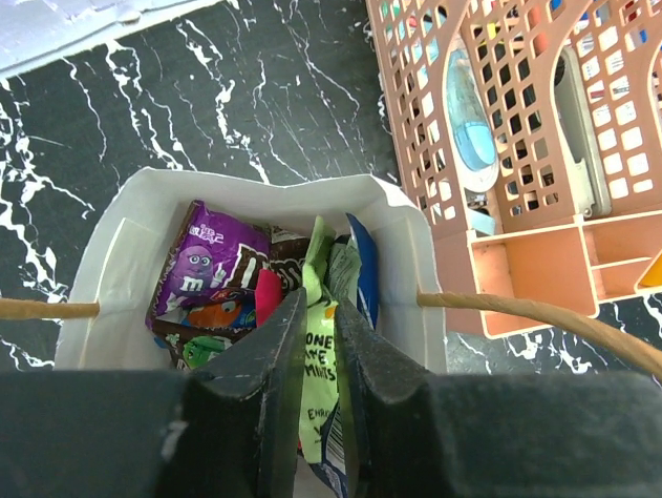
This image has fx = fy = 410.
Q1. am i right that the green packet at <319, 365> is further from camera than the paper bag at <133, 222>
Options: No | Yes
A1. Yes

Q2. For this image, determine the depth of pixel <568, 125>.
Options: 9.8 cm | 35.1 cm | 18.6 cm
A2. 35.1 cm

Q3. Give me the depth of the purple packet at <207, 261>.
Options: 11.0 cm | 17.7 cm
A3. 17.7 cm

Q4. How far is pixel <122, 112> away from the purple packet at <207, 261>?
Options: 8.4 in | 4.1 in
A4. 8.4 in

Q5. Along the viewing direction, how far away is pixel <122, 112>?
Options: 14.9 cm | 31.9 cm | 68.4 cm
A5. 31.9 cm

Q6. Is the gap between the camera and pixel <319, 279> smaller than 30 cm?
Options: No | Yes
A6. Yes

